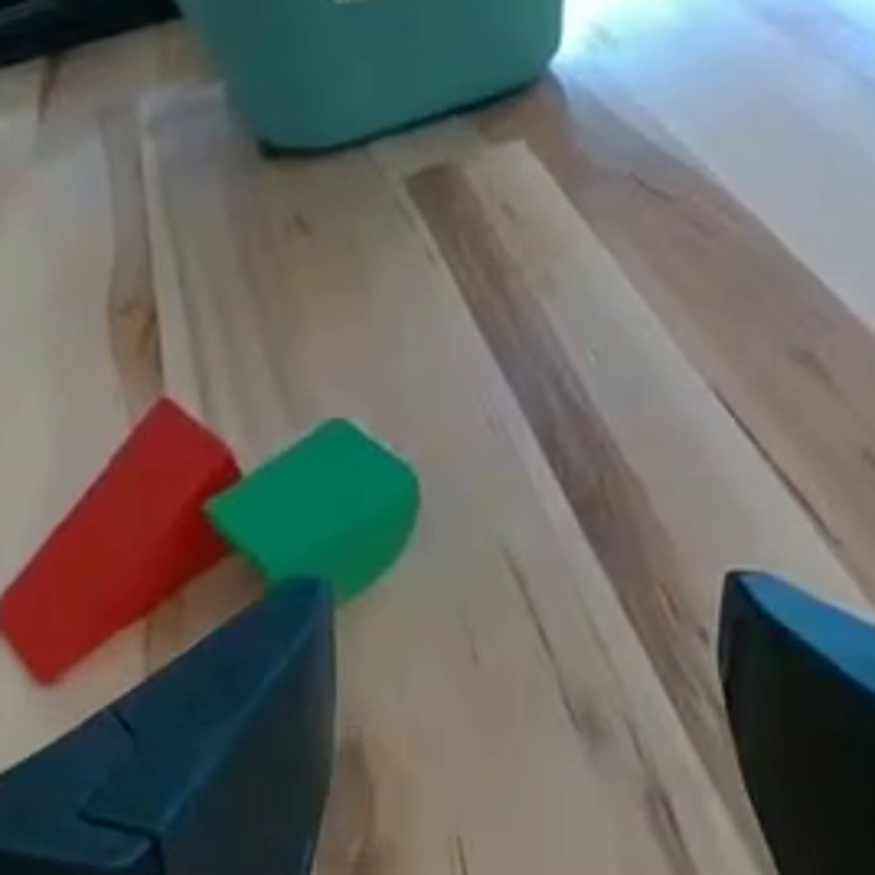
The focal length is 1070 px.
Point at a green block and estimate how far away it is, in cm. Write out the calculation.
Location: (315, 514)
Opposite edges: (262, 571), (385, 449)
Span in the image = sqrt((385 - 262)^2 + (571 - 449)^2) = 173 px
Physical span: about 3.8 cm
Distance from the camera = focal length * physical span / span in the image = 1070 * 3.8 / 173 = 23.5 cm
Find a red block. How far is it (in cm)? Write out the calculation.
Location: (135, 543)
Opposite edges: (32, 676), (219, 441)
Span in the image = sqrt((219 - 32)^2 + (676 - 441)^2) = 300 px
Physical span: about 6.5 cm
Distance from the camera = focal length * physical span / span in the image = 1070 * 6.5 / 300 = 23.2 cm
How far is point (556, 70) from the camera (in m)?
0.401
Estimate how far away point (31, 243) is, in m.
0.378
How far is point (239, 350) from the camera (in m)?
0.307
